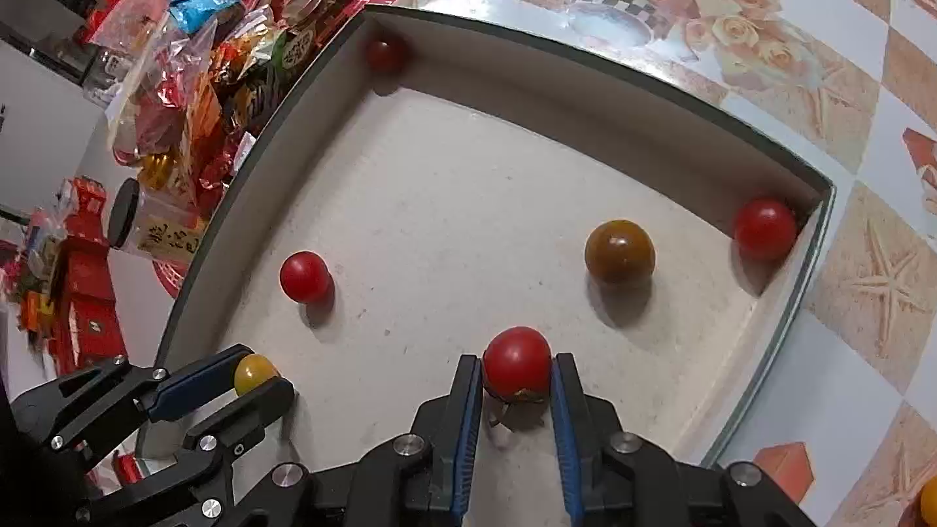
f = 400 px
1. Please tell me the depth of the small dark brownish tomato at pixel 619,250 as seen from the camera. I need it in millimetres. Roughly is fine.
115
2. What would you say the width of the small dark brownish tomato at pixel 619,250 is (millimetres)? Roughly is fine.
21
